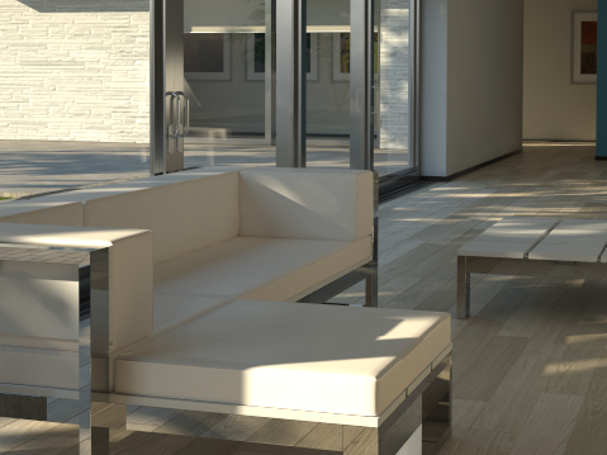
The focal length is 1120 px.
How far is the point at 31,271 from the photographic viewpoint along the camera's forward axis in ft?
9.51

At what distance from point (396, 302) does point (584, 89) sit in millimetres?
13201

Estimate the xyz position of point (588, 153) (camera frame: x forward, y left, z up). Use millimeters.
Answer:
(15107, -3896, 993)

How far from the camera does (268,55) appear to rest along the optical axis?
697cm

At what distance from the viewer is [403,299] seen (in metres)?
5.37

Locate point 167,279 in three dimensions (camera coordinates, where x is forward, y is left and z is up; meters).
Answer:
(3.88, 0.45, -0.17)

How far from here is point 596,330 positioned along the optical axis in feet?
15.4

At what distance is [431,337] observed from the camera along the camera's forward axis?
3.10 m

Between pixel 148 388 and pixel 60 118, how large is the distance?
229 cm

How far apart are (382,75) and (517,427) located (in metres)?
6.82

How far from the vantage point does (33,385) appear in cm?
295

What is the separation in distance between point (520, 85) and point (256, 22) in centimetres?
908

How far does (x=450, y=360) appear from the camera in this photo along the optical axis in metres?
3.33

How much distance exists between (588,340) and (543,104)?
13838 millimetres

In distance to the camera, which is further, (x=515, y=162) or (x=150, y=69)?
(x=515, y=162)

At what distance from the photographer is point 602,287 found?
5.63 meters

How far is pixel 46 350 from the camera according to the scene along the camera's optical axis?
2.94 metres

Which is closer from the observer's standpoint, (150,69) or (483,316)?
(483,316)

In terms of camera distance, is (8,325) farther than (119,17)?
No

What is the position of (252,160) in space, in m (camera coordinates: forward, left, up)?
(6.84, 0.30, 0.41)

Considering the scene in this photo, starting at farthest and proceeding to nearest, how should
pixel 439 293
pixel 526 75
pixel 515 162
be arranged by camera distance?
pixel 526 75
pixel 515 162
pixel 439 293

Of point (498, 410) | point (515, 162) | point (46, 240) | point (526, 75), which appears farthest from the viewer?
point (526, 75)

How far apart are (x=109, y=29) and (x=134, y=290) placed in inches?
98.6
